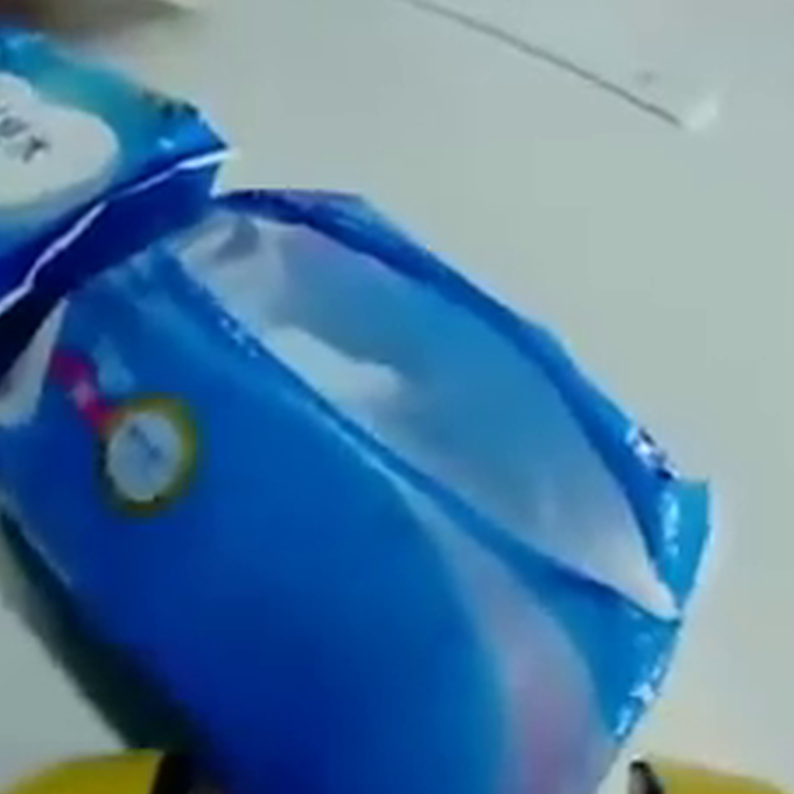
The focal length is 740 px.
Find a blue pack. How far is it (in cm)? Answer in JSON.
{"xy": [320, 480], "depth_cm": 10.4}
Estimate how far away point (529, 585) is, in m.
0.098
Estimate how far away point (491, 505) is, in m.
0.103
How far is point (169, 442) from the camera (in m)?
0.111
